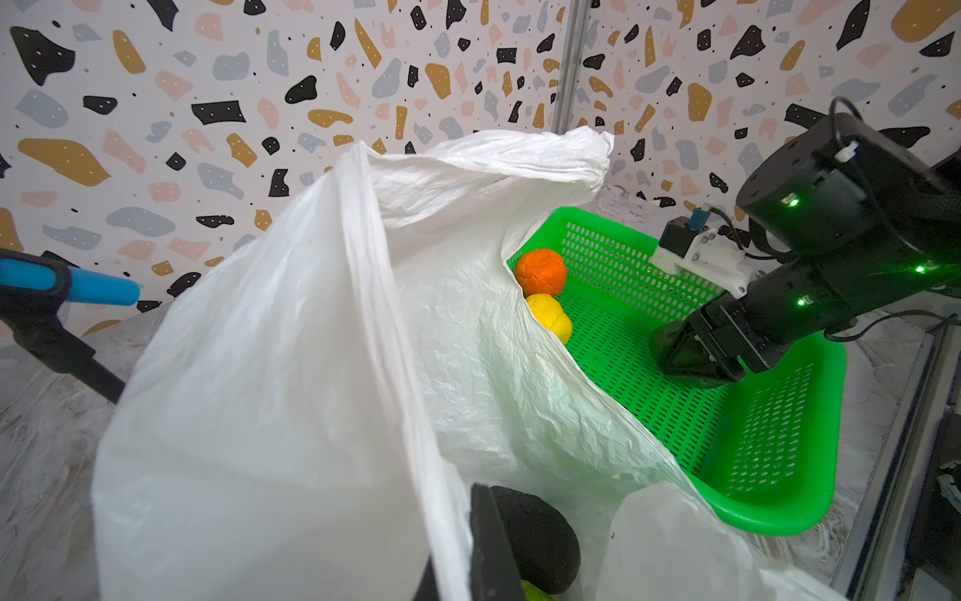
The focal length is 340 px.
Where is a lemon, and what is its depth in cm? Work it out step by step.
Pixel: (545, 307)
Endpoints: (531, 295), (571, 334)
Span in the image = √((571 − 531)² + (334 − 295)²) = 56 px
Physical span ≈ 6.2 cm
Depth = focal length × physical span ÷ span in the image = 340 × 6.2 ÷ 56 = 37.6 cm
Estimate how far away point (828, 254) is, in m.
0.236
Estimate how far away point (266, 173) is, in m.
0.487
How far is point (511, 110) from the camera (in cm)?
71.3
